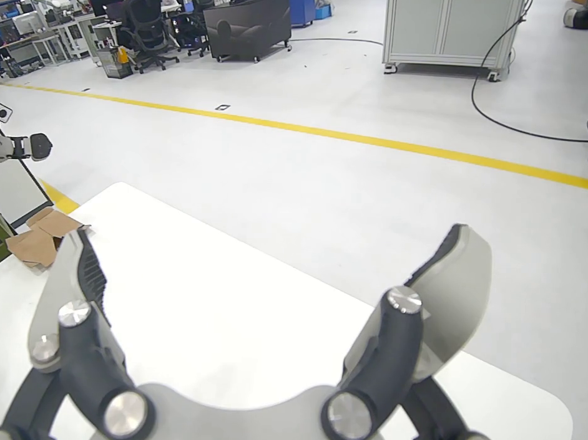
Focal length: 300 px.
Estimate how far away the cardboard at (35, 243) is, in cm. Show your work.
Actual size ≈ 14.5 cm
Edge pixels: (21, 260), (62, 213)
Size in the image = √((62 - 21)² + (260 - 213)²) = 62 px
Depth = focal length × actual size / size in the image = 300 × 14.5 / 62 = 70.2 cm
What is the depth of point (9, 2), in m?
3.727
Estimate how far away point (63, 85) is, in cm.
365.8
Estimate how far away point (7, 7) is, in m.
3.763
